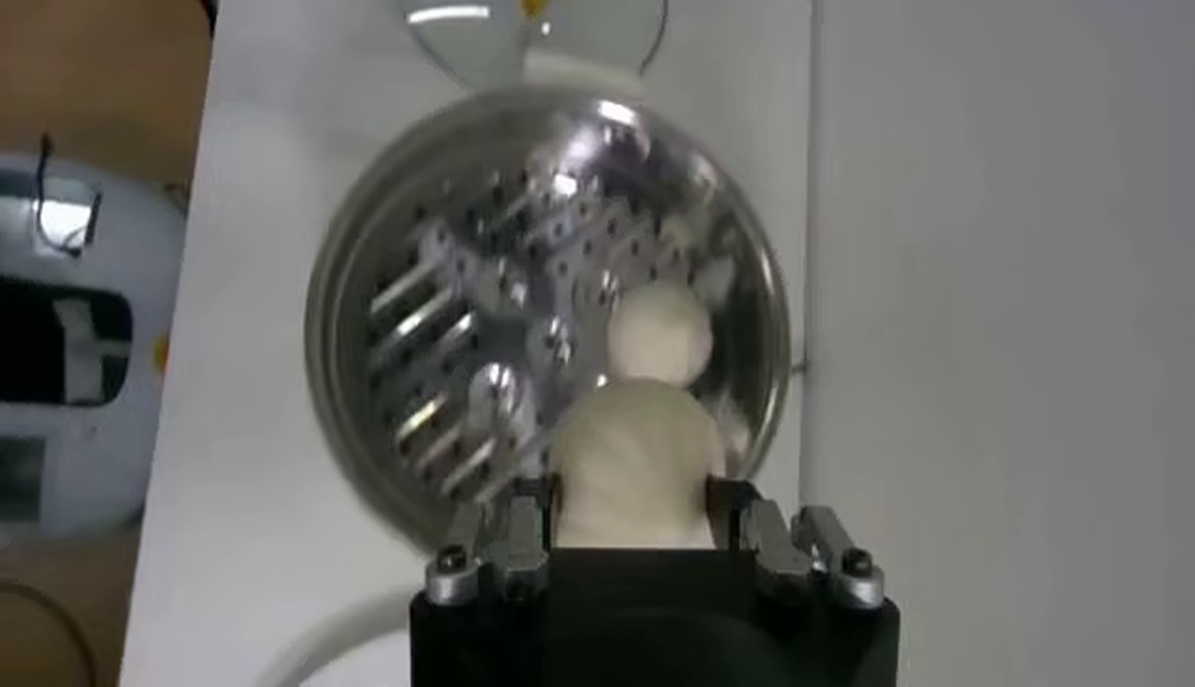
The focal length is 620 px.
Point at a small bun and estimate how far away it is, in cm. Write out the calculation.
Location: (663, 329)
Endpoints: (609, 321), (712, 341)
Size in the image = sqrt((712 - 609)^2 + (341 - 321)^2) = 105 px
Real size: about 7.1 cm
Distance = focal length * real size / size in the image = 620 * 7.1 / 105 = 41.9 cm
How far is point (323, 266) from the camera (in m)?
0.329
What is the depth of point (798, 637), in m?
0.146
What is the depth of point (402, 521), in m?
0.355
